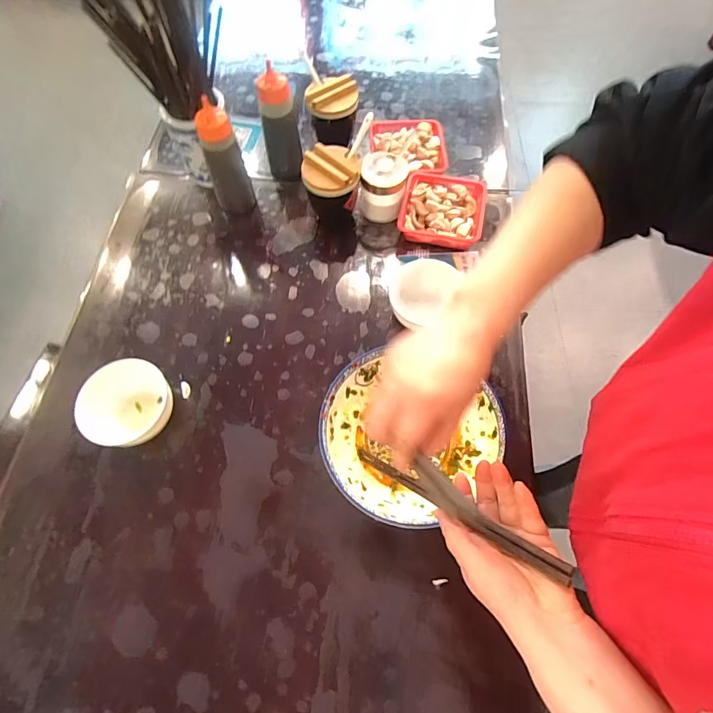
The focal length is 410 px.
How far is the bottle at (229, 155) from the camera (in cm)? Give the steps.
Opposite edges: (204, 95), (241, 214)
Actual span ≈ 19.9 cm
Apparent span = sqrt((241 - 204)^2 + (214 - 95)^2) = 125 px
Distance from the camera = focal length * actual span / apparent span = 410 * 19.9 / 125 = 65.3 cm
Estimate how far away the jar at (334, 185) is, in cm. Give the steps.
Opposite edges: (332, 145), (332, 229)
Actual span ≈ 13.8 cm
Apparent span = 229 - 145 = 84 px
Distance from the camera = focal length * actual span / apparent span = 410 * 13.8 / 84 = 67.4 cm
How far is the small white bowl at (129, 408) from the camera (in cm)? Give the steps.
Opposite edges: (74, 402), (174, 402)
Actual span ≈ 13.3 cm
Apparent span = 174 - 74 = 100 px
Distance from the camera = focal length * actual span / apparent span = 410 * 13.3 / 100 = 54.5 cm
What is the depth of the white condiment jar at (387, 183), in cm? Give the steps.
Opposite edges: (383, 151), (383, 223)
Actual span ≈ 12.0 cm
Apparent span = 223 - 151 = 72 px
Distance from the camera = focal length * actual span / apparent span = 410 * 12.0 / 72 = 68.3 cm
